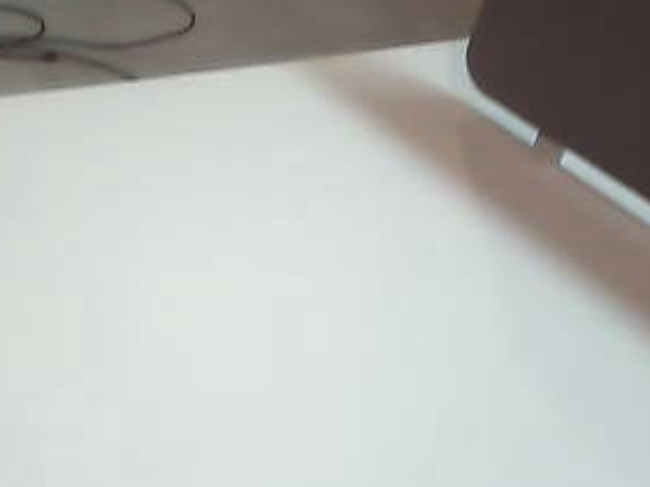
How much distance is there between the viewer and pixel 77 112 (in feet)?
2.505

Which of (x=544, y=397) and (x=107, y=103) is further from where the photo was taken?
(x=107, y=103)

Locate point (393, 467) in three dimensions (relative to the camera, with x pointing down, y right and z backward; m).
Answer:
(0.111, 0.033, -0.533)

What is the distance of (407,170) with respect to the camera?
79.5 centimetres

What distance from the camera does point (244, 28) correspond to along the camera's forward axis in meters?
2.843

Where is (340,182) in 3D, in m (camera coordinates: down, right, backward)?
(-0.044, 0.010, -0.758)

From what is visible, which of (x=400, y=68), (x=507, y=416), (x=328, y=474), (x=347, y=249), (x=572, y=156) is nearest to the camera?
(x=328, y=474)

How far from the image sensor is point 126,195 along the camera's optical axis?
0.685 metres

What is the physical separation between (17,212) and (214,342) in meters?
0.162

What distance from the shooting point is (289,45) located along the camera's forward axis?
9.168 ft

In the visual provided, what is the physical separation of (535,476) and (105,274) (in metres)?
0.259

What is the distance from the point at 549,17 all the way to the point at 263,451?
1.420ft

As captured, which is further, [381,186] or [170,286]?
[381,186]

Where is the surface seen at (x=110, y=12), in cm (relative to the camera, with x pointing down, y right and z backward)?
(-61.7, -56.9, -276.2)

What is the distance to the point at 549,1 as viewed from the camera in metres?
0.799

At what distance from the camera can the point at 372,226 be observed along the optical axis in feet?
2.359

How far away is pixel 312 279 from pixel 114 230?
0.126m

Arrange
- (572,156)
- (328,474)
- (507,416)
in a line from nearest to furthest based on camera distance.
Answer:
(328,474) → (507,416) → (572,156)

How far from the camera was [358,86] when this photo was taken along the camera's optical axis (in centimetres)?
90.0

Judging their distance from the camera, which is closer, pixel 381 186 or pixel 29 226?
pixel 29 226

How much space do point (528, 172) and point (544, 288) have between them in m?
0.154

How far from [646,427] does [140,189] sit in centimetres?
33.6

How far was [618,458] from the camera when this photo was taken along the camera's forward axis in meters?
0.579
